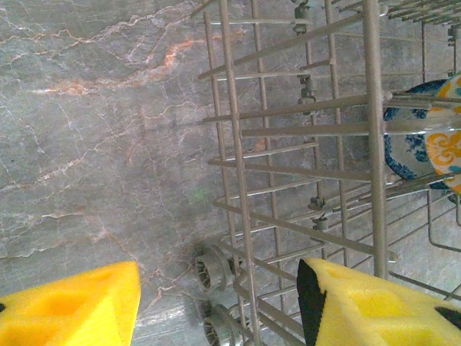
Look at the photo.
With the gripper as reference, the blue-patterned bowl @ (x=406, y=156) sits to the right.
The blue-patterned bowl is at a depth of 14.1 in.
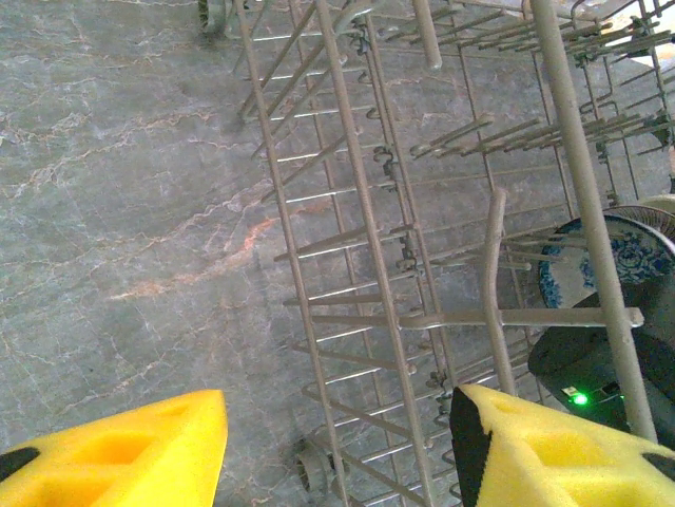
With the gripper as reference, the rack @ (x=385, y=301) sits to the right.
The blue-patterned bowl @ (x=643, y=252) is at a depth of 13.9 in.
